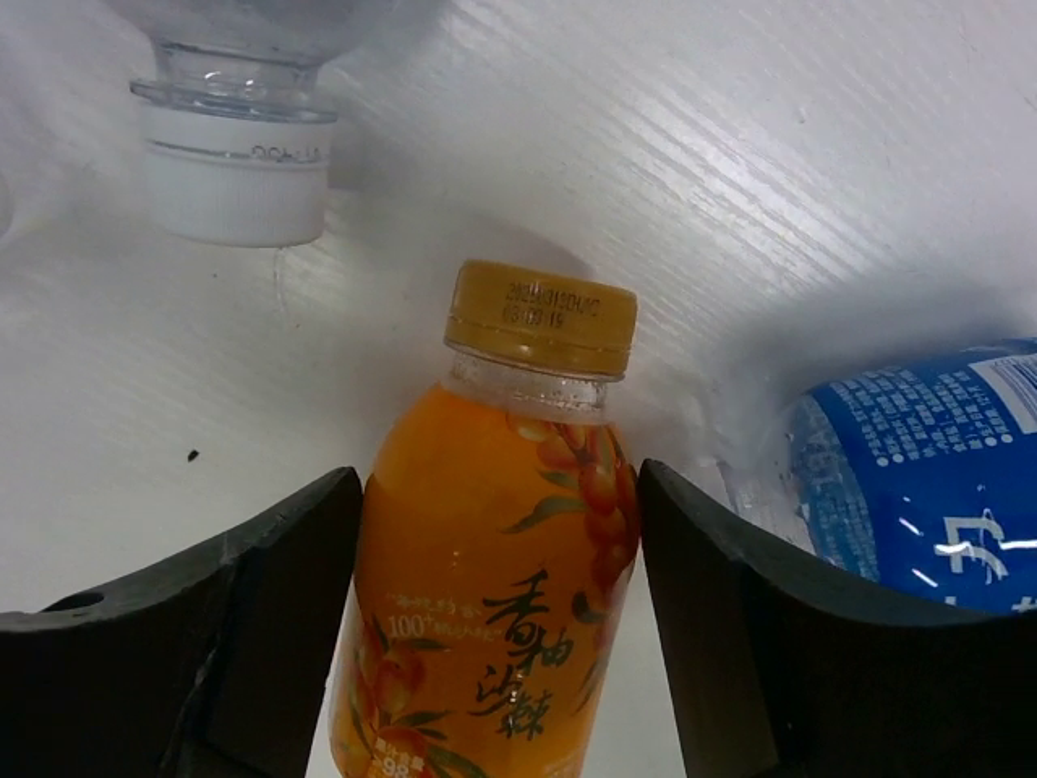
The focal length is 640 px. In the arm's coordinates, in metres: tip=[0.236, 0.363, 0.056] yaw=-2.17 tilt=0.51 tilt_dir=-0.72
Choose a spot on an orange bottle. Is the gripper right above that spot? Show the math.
Orange bottle: pixel (495, 550)
Where the gripper would land: (499, 476)
Offset right in the image ≈ -0.002 m
Offset up in the image ≈ 0.002 m
Image right, in the arm's axes = (cos(yaw), sin(yaw)) = (cos(-2.17), sin(-2.17)) = (-0.564, -0.826)
Image up, in the arm's axes = (-sin(yaw), cos(yaw)) = (0.826, -0.564)
Move = offset right · image right + offset up · image up = -0.002 · (-0.564, -0.826) + 0.002 · (0.826, -0.564) = (0.003, 0.001) m
Target = tip + move = (0.236, 0.363) + (0.003, 0.001) = (0.239, 0.364) m
Distance to move = √(0.003² + 0.001²) = 0.003 m
Lined up (within 0.02 m)? 0.003 < 0.02, so yes
